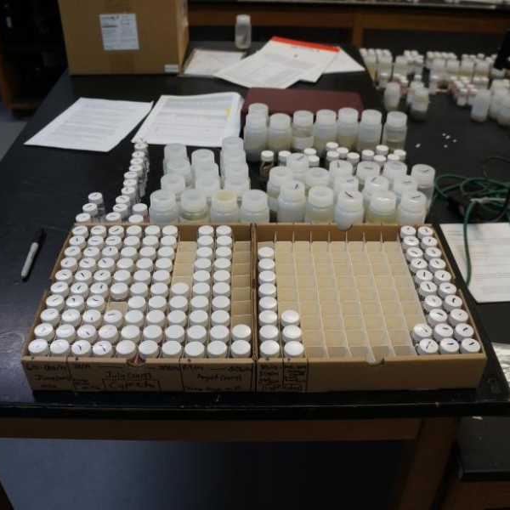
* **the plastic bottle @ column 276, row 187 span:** 0.12 metres
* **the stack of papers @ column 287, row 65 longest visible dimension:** 0.48 metres
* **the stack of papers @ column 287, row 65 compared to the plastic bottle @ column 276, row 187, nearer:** the plastic bottle
